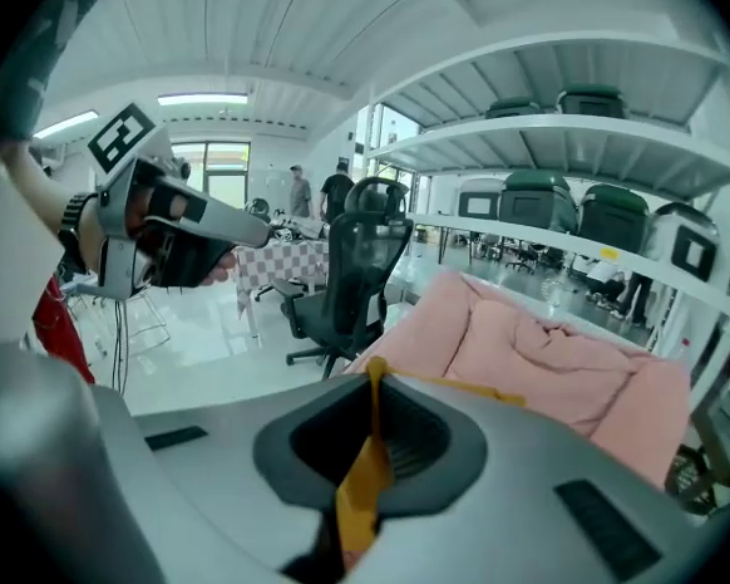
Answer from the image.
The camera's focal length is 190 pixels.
Input: For this image, determine the depth of the spot at pixel [336, 153]. Use m.
Output: 3.73 meters
Input: Say the depth of the spot at pixel [257, 281]. Use m.
Output: 1.32 meters
Input: How far is the spot at pixel [251, 369] from the spot at pixel [469, 309], in m?
Output: 1.46 meters
Input: distance from camera to the spot at pixel [287, 298], in m?
Output: 0.87 meters
Input: Depth-wise, the spot at pixel [469, 309] or the spot at pixel [312, 152]: which comes first?
Output: the spot at pixel [469, 309]
Input: Tell me the distance from the camera to the spot at pixel [251, 369]. Use m.
Output: 1.24 meters
Input: Please compute the straight-line distance between the spot at pixel [257, 281] and the spot at pixel [517, 353]. Use m.
Output: 1.52 meters
Input: Give an estimate of the distance between the spot at pixel [287, 298] and the spot at pixel [312, 152]. Use m.
Output: 4.13 meters
